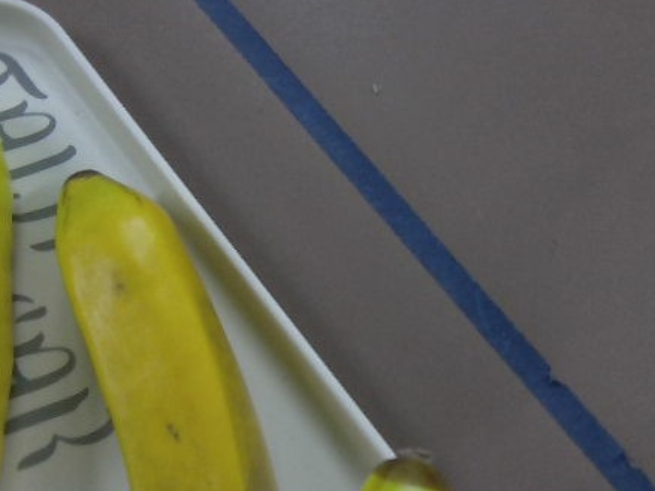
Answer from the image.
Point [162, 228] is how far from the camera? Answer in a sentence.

It's roughly 19.1 centimetres from the lens.

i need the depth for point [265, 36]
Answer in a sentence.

It's about 24.4 centimetres away.

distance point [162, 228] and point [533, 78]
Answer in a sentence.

That's roughly 13.6 centimetres.

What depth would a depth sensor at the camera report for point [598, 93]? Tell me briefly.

23.7 centimetres from the camera.

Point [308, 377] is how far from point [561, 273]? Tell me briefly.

Around 8.6 centimetres.

